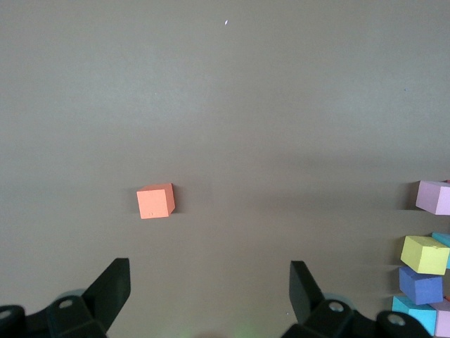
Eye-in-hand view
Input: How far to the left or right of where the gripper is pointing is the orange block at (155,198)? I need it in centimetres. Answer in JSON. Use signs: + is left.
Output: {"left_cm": 13.9}
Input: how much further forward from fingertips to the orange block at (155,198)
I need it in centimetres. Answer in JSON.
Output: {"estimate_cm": 40.0}
